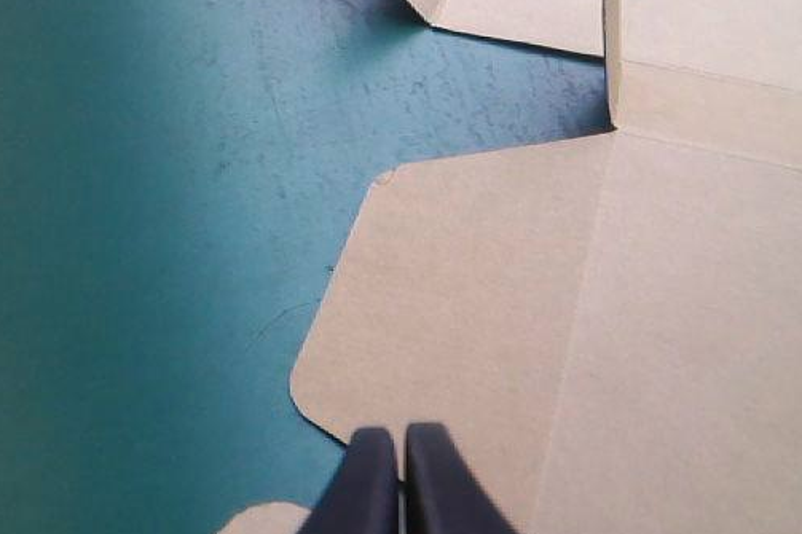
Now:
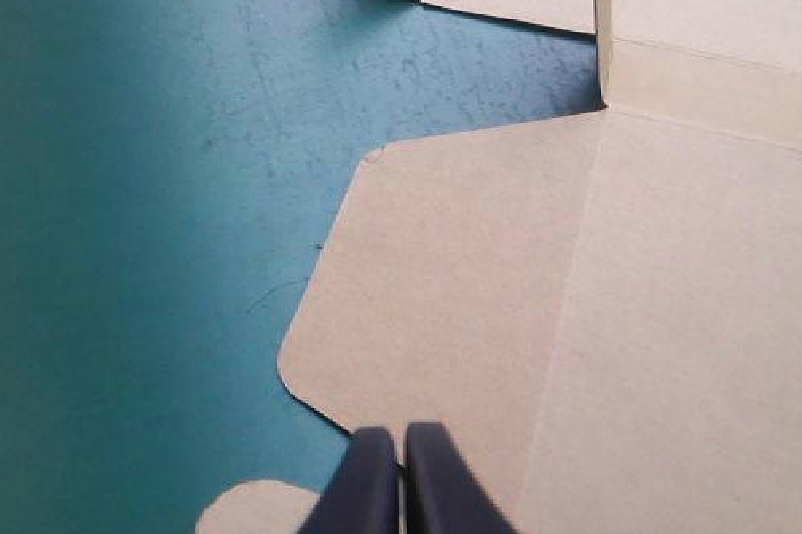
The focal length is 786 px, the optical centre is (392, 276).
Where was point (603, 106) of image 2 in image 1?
[612, 127]
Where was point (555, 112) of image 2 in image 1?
[564, 134]
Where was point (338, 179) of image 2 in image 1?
[350, 201]
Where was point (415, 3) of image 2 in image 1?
[425, 27]
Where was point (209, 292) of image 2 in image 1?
[222, 314]
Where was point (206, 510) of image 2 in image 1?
[218, 533]
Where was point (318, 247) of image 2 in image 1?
[329, 269]
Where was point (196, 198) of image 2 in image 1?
[210, 220]
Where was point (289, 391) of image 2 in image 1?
[301, 413]
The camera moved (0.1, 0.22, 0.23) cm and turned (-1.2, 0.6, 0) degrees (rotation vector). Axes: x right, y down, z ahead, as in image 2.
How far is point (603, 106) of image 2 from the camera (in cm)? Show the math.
Match in image 1: (612, 127)
Lens distortion: small
With the camera's turn undone = (612, 127) rotated by (1.2, -0.6, 0) degrees = (604, 110)
Shift in y = 110 - 106 = 4 px, too small to triangulate
Estimated depth ≈ 38.4 cm
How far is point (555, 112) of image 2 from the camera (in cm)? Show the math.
Match in image 1: (564, 134)
Lens distortion: small
With the camera's turn undone = (564, 134) rotated by (1.2, -0.6, 0) degrees = (556, 117)
Shift in y = 117 - 112 = 5 px, too small to triangulate
Estimated depth ≈ 38.0 cm
